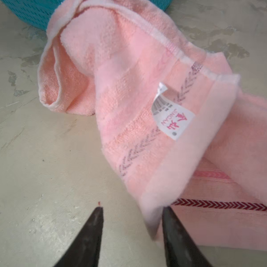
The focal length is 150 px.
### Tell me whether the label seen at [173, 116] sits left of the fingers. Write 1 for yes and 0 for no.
0

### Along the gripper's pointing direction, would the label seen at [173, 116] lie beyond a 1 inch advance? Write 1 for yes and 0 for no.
1

